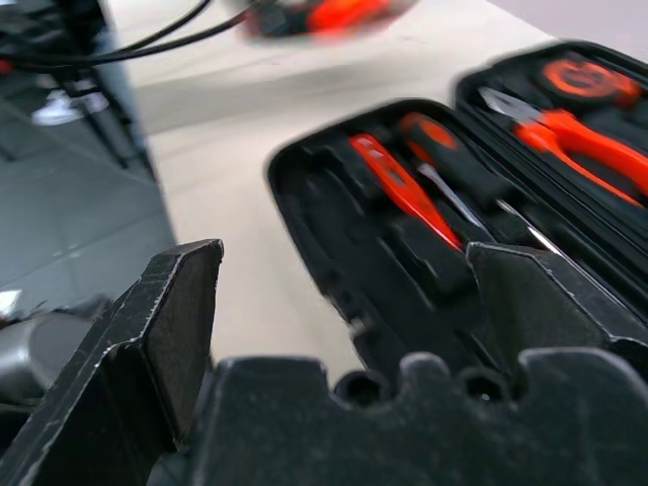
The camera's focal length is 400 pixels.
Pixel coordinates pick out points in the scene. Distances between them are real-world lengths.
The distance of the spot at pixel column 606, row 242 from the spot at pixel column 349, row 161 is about 5.8 inches.
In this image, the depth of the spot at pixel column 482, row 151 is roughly 10.0 inches.
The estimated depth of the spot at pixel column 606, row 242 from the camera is 7.9 inches.
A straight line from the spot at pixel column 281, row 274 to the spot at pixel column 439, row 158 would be 4.8 inches long.
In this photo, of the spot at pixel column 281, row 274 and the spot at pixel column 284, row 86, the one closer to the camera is the spot at pixel column 281, row 274.
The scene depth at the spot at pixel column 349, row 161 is 10.2 inches.
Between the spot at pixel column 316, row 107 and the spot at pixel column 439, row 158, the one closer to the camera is the spot at pixel column 439, row 158.
